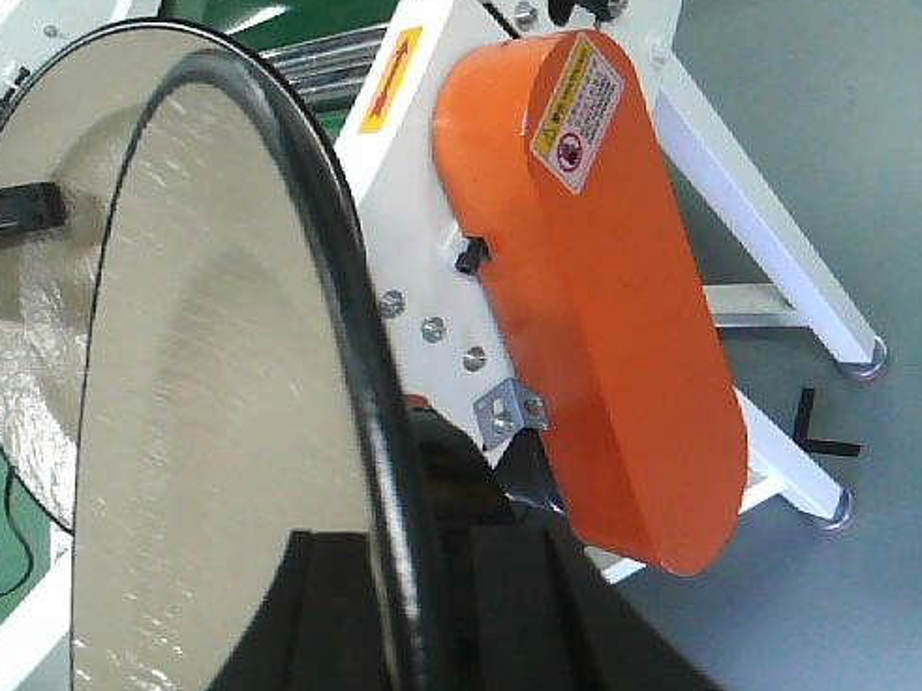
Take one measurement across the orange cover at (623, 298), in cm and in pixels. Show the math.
Actual size ≈ 14.4 cm
Opposite edges: (504, 337), (699, 275)
Size in pixels = sqrt((699 - 504)^2 + (337 - 275)^2) = 205 px
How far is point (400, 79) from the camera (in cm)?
59.3
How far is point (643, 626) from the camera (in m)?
0.089
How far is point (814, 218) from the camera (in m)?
1.381
